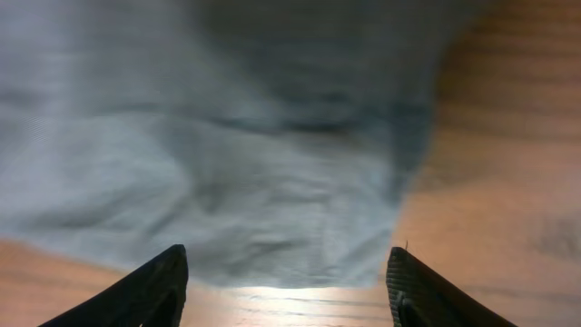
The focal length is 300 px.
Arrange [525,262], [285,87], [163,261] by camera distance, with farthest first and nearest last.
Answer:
[525,262]
[285,87]
[163,261]

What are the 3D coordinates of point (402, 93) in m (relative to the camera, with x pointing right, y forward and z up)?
(0.039, 0.099, 0.023)

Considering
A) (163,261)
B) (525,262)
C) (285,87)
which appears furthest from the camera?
(525,262)

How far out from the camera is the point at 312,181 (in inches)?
4.58

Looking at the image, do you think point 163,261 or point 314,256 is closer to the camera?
point 163,261

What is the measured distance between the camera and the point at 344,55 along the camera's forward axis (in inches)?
3.71

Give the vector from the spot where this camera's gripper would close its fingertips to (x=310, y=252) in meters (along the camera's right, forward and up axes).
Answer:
(0.010, 0.040, -0.007)

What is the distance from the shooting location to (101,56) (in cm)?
9.8

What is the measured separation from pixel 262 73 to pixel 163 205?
7.1 cm

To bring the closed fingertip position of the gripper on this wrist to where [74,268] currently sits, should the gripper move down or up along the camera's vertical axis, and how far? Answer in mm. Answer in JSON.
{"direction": "down", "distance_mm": 19}

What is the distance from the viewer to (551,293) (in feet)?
0.460

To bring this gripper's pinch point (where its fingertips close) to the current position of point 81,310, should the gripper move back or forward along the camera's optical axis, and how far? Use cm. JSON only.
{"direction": "back", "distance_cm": 3.8}

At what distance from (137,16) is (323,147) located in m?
0.075

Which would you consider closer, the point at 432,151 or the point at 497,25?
the point at 497,25

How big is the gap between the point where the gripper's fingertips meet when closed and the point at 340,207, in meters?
0.038

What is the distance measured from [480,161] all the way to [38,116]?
166 mm

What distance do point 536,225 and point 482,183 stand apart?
0.114ft

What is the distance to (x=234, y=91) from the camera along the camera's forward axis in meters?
0.101

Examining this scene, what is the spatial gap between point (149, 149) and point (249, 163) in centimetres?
3.9

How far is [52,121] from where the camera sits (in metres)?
0.110

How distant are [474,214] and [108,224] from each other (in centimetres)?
15.9

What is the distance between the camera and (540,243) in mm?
127

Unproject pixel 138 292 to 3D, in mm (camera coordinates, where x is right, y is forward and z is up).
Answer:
(-33, 65, -29)

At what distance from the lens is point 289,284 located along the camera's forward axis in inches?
5.72

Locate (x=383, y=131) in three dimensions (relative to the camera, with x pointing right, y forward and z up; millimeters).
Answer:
(34, 106, 11)

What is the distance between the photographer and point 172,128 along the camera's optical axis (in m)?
0.108

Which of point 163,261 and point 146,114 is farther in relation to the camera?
point 146,114
